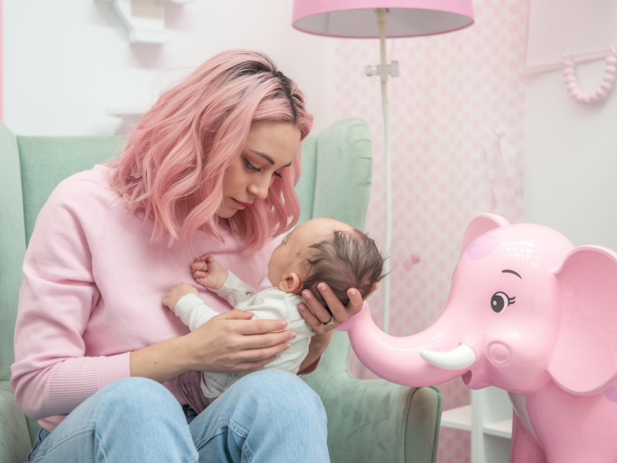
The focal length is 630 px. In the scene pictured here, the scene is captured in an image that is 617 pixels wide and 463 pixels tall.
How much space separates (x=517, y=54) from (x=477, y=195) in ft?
1.36

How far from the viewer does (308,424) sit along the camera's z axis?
839mm

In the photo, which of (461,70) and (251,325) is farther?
(461,70)

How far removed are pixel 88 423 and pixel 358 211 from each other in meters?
0.71

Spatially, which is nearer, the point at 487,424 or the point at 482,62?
the point at 487,424

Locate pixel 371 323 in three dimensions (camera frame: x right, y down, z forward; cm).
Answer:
(10, 15, 102)

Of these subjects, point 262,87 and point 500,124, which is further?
point 500,124

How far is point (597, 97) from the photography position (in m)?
1.60

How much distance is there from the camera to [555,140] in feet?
5.68

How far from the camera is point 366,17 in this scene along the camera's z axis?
5.46 feet

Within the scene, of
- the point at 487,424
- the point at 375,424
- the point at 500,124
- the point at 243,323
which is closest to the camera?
the point at 243,323

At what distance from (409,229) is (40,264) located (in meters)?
1.26

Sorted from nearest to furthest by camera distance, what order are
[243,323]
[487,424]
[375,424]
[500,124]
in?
1. [243,323]
2. [375,424]
3. [487,424]
4. [500,124]

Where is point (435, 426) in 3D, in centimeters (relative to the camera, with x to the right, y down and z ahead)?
(21, 32, 103)

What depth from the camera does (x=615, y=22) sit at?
156 centimetres

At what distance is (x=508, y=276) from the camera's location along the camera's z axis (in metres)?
0.93

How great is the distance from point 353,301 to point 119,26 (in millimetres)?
1132

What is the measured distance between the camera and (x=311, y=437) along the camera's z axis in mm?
832

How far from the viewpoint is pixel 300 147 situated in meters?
1.16

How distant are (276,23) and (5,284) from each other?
3.84ft

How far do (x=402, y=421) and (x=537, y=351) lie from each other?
0.87ft

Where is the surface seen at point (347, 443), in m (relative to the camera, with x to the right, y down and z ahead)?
(0.07, 0.38, 1.14)

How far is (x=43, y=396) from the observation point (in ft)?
2.95
